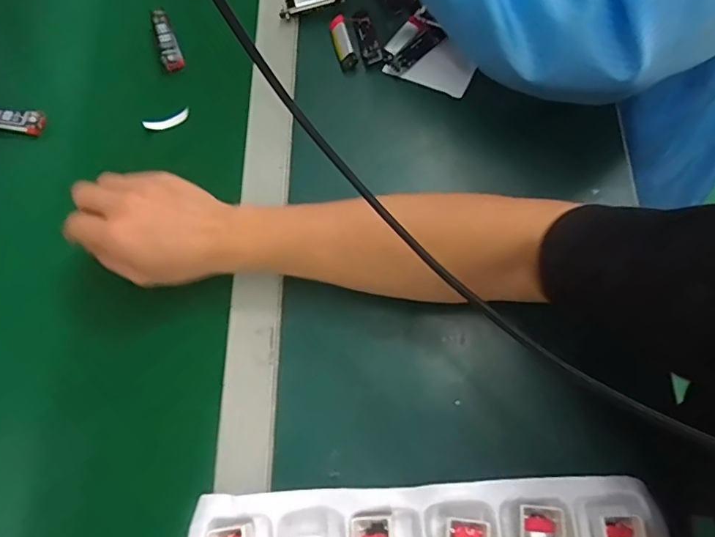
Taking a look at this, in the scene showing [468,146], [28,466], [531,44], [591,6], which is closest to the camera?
[591,6]

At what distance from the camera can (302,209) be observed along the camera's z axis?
387mm

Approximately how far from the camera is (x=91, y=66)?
0.522m

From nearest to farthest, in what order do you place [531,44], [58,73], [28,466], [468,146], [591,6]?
[591,6] → [531,44] → [468,146] → [58,73] → [28,466]

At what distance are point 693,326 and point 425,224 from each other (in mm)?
169

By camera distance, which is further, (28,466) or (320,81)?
(28,466)

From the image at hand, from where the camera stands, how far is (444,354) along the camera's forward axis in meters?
0.402

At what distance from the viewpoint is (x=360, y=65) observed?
1.590 feet

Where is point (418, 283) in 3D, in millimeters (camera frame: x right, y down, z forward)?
(46, 11, 385)

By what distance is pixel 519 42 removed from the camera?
371 millimetres

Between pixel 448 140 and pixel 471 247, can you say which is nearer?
pixel 471 247

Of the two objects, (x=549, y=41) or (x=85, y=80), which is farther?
(x=85, y=80)

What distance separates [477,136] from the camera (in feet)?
1.530

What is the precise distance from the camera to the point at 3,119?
48.9 centimetres

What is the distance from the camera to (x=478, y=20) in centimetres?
37.8

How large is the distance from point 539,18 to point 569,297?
0.197m

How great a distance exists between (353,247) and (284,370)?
0.113 metres

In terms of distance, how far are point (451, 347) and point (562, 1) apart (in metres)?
0.259

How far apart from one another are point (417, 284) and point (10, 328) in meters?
0.529

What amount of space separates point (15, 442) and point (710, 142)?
0.957 meters

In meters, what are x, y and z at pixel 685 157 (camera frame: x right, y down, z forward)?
(0.440, -0.149, 0.673)

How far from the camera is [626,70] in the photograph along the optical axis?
0.333 meters

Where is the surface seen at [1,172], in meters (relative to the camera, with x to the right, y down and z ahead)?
(-0.417, -0.113, 0.611)
